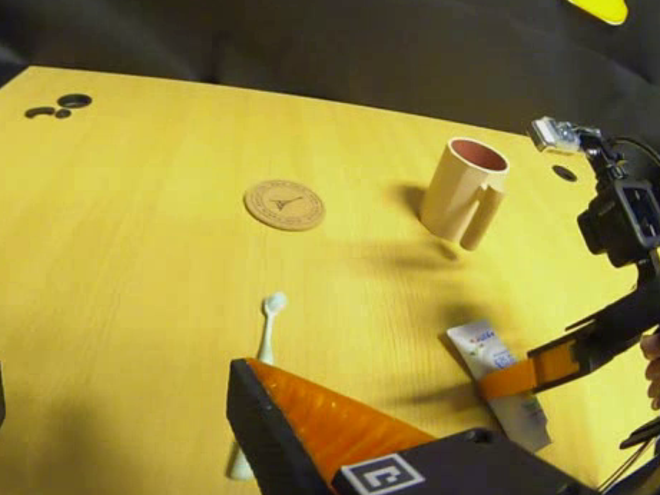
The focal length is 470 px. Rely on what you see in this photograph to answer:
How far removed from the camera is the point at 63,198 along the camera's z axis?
0.384 m

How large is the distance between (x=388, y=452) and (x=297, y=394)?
40mm

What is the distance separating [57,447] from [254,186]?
359mm

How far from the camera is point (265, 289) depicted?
38.0 cm

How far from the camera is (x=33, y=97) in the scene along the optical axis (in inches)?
20.45

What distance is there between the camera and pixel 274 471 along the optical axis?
0.108 meters

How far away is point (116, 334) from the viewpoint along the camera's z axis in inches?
11.64

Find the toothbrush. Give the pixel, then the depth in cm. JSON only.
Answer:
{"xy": [271, 311], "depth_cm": 36.2}

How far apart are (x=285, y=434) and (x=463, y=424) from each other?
26.5 centimetres

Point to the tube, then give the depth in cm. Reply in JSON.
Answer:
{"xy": [478, 346], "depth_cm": 38.0}

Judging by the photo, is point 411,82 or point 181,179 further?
point 411,82

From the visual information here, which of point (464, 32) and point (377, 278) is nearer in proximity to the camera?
point (377, 278)

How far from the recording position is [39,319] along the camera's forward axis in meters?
0.277

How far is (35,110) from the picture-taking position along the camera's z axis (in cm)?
49.2

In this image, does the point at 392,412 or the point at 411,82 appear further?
the point at 411,82

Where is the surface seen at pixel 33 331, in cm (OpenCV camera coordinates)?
(-19.7, 7.6, 26.8)

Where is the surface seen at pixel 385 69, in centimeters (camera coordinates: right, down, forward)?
(11.2, -31.4, 70.8)

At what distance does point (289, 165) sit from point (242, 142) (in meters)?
0.075

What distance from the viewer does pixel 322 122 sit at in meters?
0.673
